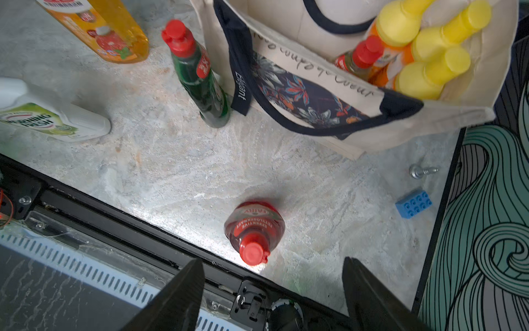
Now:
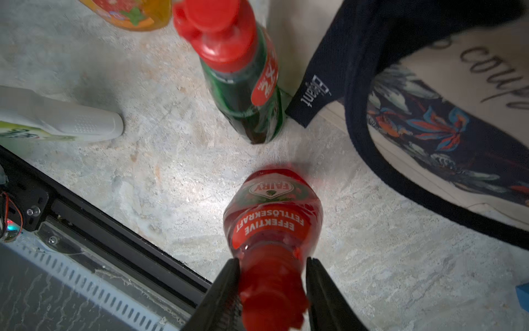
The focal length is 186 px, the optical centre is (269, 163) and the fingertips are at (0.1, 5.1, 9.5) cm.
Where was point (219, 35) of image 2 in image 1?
[179, 40]
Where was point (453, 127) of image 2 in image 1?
[300, 87]
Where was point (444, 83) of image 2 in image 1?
[282, 62]
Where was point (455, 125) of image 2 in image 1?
[300, 85]
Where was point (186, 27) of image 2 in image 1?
[166, 37]
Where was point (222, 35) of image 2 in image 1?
[180, 39]
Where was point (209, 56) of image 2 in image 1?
[175, 48]
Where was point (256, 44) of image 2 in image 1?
[195, 46]
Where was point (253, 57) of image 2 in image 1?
[194, 51]
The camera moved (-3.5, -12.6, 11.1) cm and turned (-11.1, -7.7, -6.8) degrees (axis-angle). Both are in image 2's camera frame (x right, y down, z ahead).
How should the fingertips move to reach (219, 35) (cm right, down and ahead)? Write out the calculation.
Match in image 1: (179, 40)
Lens distortion: small, but non-square pixels can throw off triangulation
Estimated depth ≈ 7.7 cm
Right of the camera ≈ -2.1 cm
Down from the camera ≈ -4.9 cm
Offset = (right, down, depth) − fingertips = (-2.1, -4.9, 7.7) − (0.1, 5.1, 9.5) = (-2.2, -10.0, -1.8) cm
Would closing now pinch that exact spot? no
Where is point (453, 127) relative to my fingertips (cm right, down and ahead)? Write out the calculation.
Match in image 1: (300, 87)
Lens distortion: small
Corrected for the turn = (300, 87) rotated by (11.1, 7.7, 6.8) degrees = (344, 43)
Shift in x = 344 − 453 = -109 px
Pixels from centre = 344 − 269 = 75 px
Depth = (focal length × move right − pixels from centre × move ahead) / shift = (186 × (-3.5) − 75 × 11.1) / (-109) = (-651 − 832.5) / (-109) = -1483.5 / (-109) = 13.6 cm
Right of the camera = (x − centre x) × depth / focal length = (453 − 269) × 13.6 / 186 = 13.5 cm
Down from the camera = (y − centre y) × depth / focal length = (127 − 163) × 13.6 / 186 = -2.6 cm
Offset = (right, down, depth) − fingertips = (13.5, -2.6, 13.6) − (0.1, 5.1, 9.5) = (13.4, -7.7, 4.1) cm
Would closing now pinch that exact spot? no
